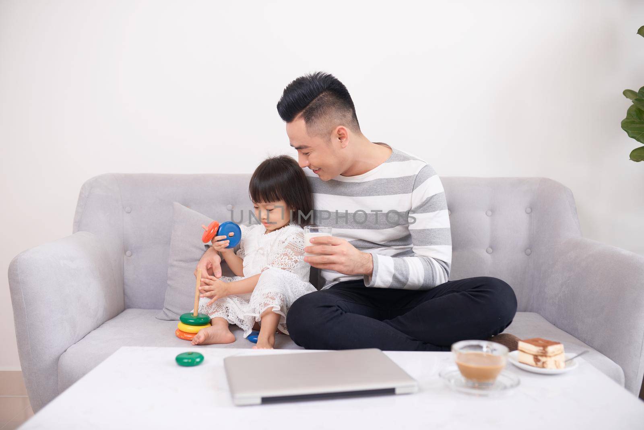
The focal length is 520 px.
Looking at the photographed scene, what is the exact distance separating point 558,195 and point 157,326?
1.57 m

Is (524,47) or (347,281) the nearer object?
(347,281)

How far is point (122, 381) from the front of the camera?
0.97 meters

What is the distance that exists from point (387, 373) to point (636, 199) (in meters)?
1.93

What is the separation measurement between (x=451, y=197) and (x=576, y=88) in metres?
0.83

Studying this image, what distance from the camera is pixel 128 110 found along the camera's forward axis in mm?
2314

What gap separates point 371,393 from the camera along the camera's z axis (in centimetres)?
93

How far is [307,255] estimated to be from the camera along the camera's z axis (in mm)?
1604

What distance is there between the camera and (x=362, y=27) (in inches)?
89.7

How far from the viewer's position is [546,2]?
7.43 feet

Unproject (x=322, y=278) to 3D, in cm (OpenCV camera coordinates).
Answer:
(0, 24, 198)

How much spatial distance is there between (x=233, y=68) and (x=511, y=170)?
133 centimetres

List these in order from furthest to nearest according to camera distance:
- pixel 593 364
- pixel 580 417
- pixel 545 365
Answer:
pixel 593 364 → pixel 545 365 → pixel 580 417

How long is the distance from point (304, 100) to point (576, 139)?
1.34 m

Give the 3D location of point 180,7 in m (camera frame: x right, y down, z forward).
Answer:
(-0.62, -0.91, 2.27)

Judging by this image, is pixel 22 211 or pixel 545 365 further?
pixel 22 211

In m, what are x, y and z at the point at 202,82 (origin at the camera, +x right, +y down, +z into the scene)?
(-0.53, -0.59, 2.30)

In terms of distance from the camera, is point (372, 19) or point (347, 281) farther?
point (372, 19)

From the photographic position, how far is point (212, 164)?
234cm

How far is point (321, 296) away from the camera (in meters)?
1.55

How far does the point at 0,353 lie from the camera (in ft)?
7.79

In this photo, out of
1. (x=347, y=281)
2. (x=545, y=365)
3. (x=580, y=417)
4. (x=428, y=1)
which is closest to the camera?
(x=580, y=417)

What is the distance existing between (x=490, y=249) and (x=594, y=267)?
0.42 metres
